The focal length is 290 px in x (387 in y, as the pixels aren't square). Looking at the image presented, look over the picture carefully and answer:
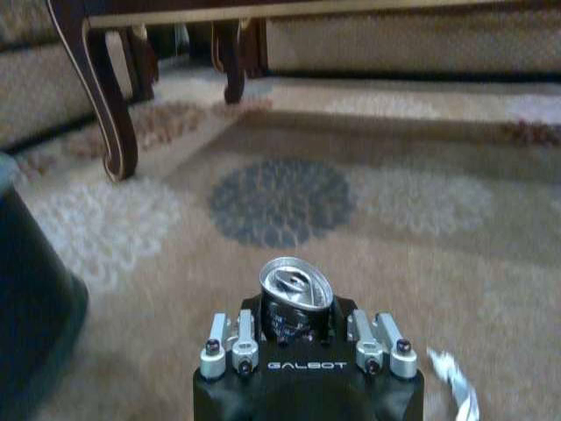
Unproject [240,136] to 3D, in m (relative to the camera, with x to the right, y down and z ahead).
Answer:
(-0.155, -0.219, 1.039)

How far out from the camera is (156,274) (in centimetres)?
52.5

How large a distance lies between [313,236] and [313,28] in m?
1.290

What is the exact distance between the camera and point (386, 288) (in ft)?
1.524

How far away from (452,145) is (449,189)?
0.260 metres

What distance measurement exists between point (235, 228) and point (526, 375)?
50.1 cm

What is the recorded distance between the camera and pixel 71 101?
1.129m

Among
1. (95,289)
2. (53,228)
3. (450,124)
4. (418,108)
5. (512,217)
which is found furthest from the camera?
(418,108)

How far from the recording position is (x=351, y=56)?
1547 mm

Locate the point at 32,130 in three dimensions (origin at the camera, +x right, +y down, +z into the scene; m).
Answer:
(-0.902, -0.234, 1.020)

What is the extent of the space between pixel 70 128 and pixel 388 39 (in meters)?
1.506

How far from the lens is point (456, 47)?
1365 mm

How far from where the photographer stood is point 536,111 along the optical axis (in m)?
1.051

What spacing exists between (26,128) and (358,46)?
147.7 centimetres

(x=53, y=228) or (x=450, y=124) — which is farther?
(x=450, y=124)

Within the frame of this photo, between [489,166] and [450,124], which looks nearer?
[489,166]

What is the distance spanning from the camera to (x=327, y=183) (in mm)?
741

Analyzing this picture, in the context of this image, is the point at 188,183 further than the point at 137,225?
Yes

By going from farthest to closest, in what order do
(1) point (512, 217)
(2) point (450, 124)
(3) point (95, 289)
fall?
(2) point (450, 124), (1) point (512, 217), (3) point (95, 289)

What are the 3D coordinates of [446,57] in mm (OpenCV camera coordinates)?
(805, -588, 1392)

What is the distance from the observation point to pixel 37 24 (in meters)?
0.952

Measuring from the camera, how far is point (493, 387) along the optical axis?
13.38 inches

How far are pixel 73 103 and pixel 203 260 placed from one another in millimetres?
997
